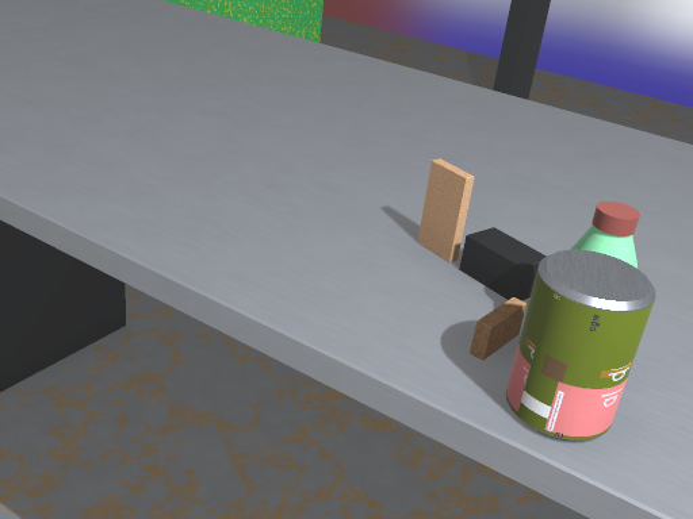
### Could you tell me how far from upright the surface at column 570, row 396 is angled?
0 degrees

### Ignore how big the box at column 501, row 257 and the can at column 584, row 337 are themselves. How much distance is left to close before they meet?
0.103m

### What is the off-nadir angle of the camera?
62 degrees

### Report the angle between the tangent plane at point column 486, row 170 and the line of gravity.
90 degrees

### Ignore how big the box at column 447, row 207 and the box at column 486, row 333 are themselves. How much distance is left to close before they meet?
0.110m

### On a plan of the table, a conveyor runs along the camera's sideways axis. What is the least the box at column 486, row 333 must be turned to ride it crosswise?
37 degrees

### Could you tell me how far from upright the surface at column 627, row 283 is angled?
90 degrees

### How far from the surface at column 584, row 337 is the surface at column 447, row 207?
0.258m

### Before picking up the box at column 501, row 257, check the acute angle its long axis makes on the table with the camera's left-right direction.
52 degrees

